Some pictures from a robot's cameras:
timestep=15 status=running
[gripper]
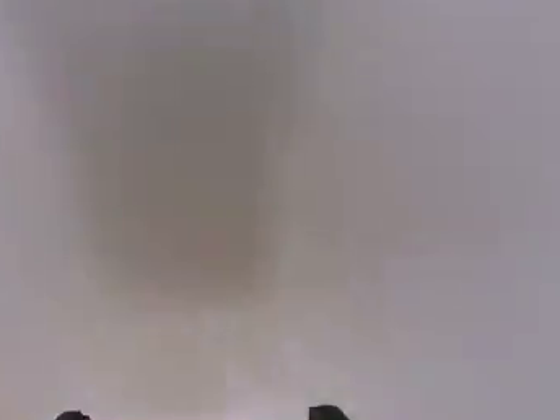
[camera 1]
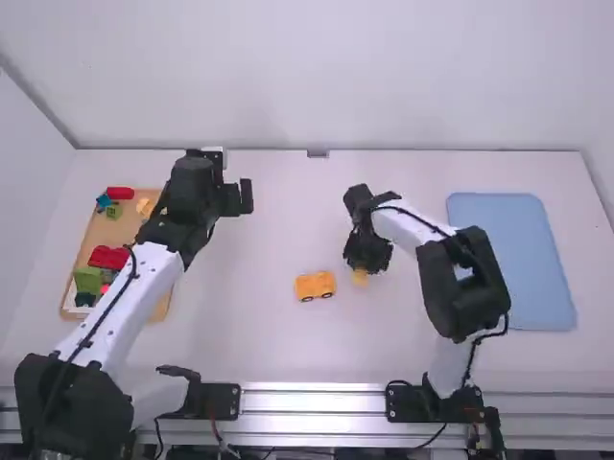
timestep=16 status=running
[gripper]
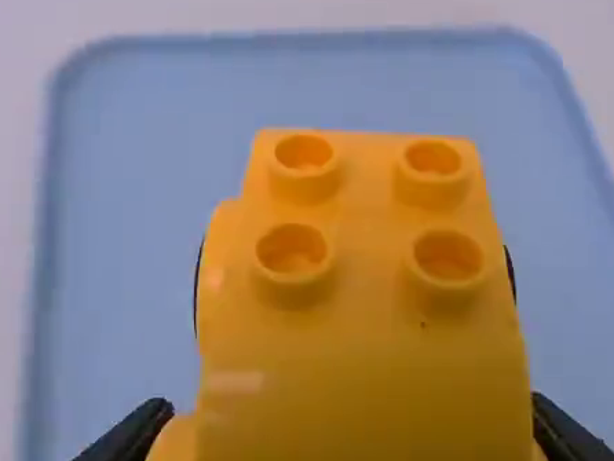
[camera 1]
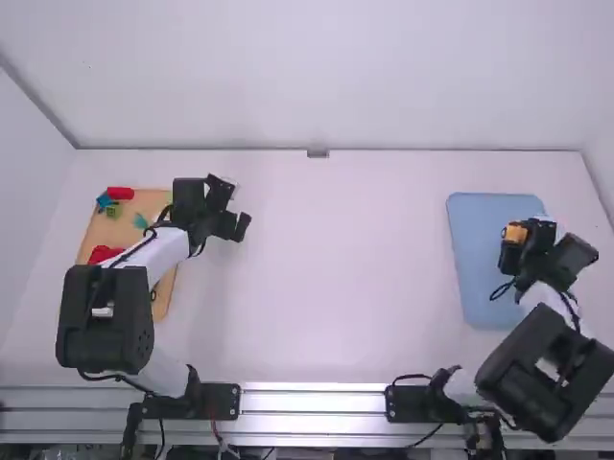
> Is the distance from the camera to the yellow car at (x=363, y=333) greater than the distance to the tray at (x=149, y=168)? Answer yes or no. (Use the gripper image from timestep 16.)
no
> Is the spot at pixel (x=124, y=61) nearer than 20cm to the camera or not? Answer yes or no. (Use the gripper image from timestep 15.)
yes
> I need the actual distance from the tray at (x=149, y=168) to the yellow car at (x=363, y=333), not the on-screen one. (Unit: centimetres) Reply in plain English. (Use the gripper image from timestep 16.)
roughly 22.6cm
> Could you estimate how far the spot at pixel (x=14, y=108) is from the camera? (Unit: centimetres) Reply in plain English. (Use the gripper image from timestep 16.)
About 28.1cm from the camera.
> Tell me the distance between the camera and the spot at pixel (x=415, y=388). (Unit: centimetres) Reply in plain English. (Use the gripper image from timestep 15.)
That's 15.0cm.
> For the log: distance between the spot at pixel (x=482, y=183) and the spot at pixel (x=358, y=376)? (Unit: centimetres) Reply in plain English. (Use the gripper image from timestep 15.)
Around 5.2cm, point to point.
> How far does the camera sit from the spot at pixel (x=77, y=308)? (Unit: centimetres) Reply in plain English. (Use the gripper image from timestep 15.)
13.0cm.
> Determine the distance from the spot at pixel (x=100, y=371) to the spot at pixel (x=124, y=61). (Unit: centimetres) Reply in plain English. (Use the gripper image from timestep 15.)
approx 7.1cm
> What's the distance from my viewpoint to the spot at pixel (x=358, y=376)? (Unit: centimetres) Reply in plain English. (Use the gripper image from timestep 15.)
Close to 14.7cm.
